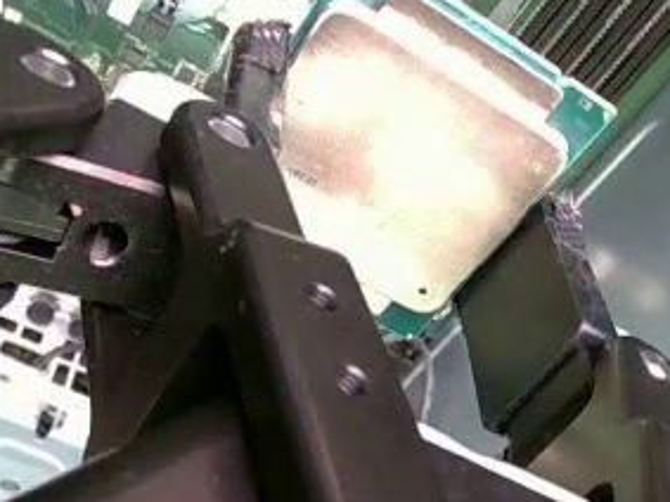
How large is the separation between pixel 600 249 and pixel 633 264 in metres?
0.019

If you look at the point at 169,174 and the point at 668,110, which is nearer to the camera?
the point at 169,174

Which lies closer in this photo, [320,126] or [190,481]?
[190,481]

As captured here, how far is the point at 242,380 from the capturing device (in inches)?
3.33

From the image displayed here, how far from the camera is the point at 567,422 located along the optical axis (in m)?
0.128

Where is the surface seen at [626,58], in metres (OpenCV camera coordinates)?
(0.085, -0.056, 0.282)

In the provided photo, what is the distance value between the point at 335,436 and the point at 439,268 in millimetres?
86

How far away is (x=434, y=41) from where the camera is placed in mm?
142

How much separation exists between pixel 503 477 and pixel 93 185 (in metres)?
0.055

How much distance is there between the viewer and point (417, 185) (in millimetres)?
150

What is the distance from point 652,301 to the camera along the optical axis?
249 millimetres

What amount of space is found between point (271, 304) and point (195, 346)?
0.013 m

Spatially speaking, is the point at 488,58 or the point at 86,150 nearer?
the point at 86,150

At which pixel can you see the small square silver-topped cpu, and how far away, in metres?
[420,145], 0.146 metres

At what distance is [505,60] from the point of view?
0.144 m

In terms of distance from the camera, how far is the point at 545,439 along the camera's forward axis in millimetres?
129

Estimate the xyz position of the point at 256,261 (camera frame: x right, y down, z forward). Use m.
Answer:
(-0.008, 0.001, 0.091)

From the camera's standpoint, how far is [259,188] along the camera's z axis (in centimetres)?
11.0
